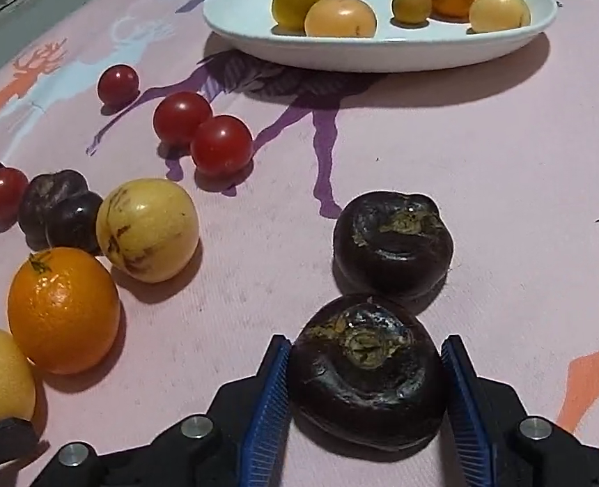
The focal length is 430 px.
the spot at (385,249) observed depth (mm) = 131
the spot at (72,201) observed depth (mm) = 172
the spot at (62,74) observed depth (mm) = 328
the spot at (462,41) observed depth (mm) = 184
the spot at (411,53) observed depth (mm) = 193
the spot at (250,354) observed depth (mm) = 139
